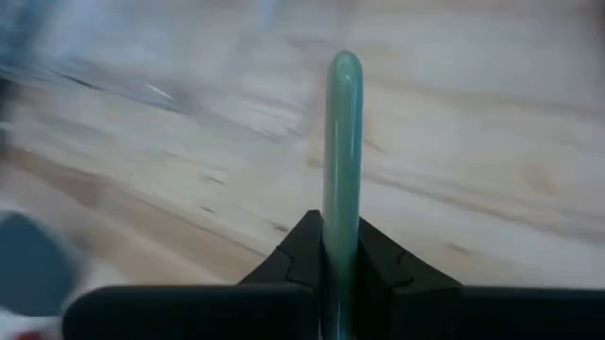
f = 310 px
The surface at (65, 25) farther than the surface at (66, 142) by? Roughly 6.1 cm farther from the camera.
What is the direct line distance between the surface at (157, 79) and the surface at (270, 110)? It's about 15.8 cm.
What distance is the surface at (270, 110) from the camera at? I'd say 26.9 cm.
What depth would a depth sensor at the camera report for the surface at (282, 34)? The camera is 28.0 cm from the surface at (282, 34).
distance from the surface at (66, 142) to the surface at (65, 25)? 19.3 cm
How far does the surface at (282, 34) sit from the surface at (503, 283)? The distance is about 25.5 cm.
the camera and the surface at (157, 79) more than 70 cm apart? no
